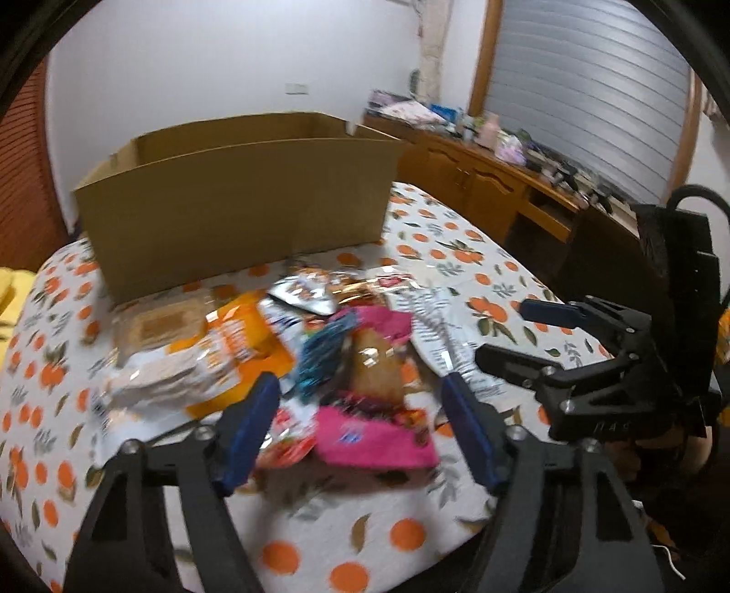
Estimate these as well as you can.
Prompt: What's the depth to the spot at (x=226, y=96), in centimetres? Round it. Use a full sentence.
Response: In this image, the depth of the spot at (x=226, y=96) is roughly 138 cm.

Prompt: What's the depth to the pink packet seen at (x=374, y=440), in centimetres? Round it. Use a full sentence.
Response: In this image, the depth of the pink packet seen at (x=374, y=440) is roughly 13 cm.

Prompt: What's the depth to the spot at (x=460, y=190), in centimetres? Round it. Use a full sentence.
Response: In this image, the depth of the spot at (x=460, y=190) is roughly 145 cm.

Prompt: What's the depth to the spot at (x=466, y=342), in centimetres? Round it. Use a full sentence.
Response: In this image, the depth of the spot at (x=466, y=342) is roughly 21 cm.

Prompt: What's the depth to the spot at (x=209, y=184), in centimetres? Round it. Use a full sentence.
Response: In this image, the depth of the spot at (x=209, y=184) is roughly 18 cm.

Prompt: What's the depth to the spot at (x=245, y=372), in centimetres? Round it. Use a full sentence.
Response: In this image, the depth of the spot at (x=245, y=372) is roughly 16 cm.

